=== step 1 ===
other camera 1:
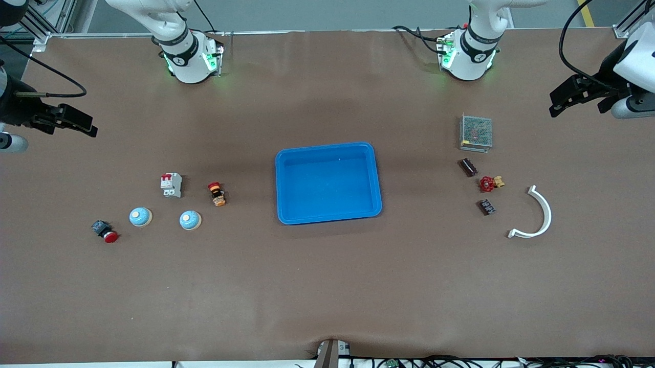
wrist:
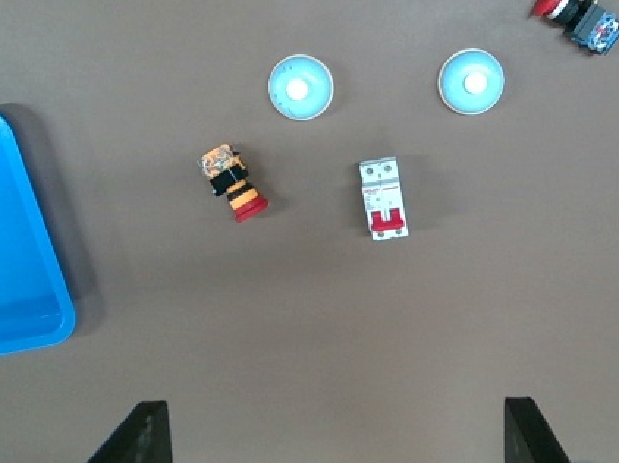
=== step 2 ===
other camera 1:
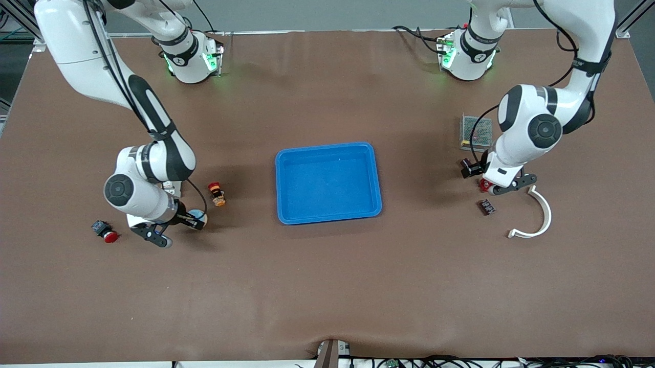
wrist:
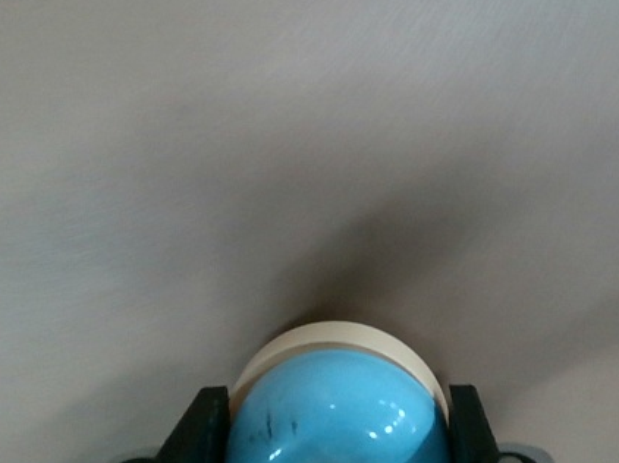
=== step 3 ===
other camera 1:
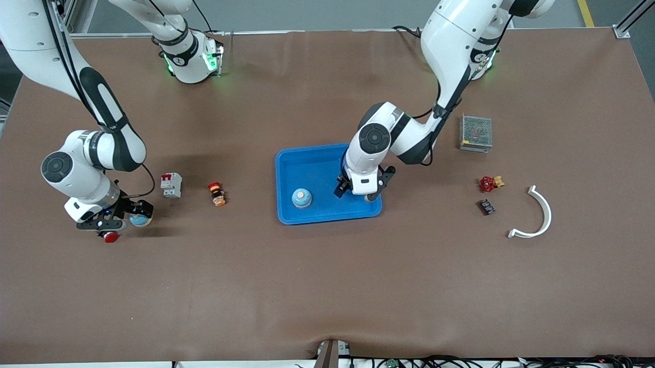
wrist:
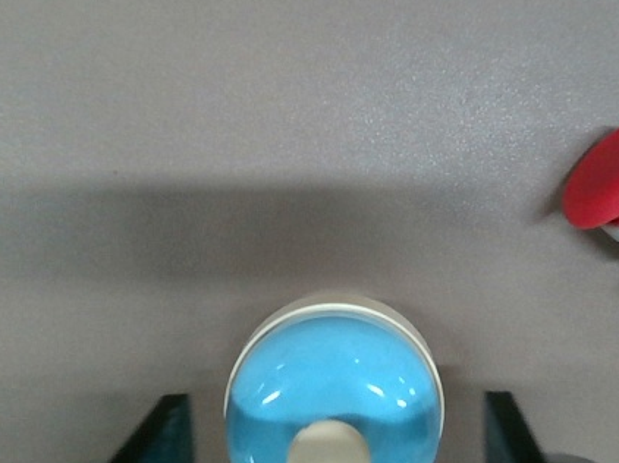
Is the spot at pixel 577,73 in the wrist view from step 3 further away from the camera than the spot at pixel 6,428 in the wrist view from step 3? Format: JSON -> {"result": false}
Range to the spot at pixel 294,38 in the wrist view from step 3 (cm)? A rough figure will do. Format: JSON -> {"result_cm": 16}
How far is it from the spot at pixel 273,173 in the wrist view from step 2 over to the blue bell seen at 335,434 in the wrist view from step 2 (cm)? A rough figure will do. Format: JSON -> {"result_cm": 7}
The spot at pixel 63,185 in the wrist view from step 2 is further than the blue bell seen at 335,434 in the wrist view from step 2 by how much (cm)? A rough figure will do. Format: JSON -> {"result_cm": 4}
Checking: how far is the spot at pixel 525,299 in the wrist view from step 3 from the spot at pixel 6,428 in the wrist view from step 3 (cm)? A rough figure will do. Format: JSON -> {"result_cm": 16}
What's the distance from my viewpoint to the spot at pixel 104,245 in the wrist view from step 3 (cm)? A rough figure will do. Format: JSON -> {"result_cm": 17}
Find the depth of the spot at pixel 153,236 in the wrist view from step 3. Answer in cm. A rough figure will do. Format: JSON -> {"result_cm": 17}
